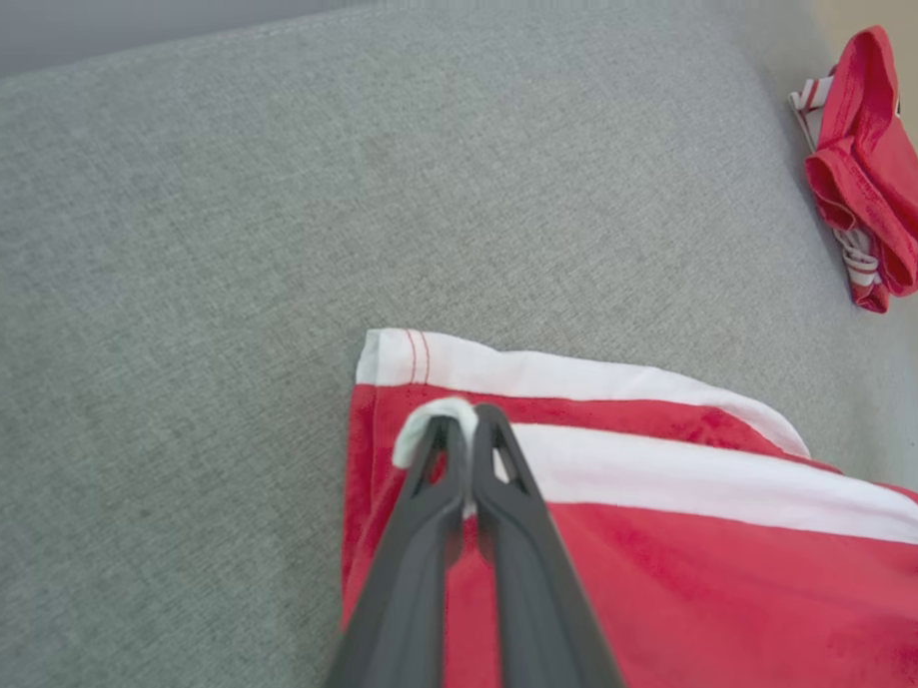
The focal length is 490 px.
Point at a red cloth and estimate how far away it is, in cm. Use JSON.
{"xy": [863, 168], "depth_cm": 32.4}
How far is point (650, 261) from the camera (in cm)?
23.1
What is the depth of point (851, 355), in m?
0.305
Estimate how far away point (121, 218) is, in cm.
14.2
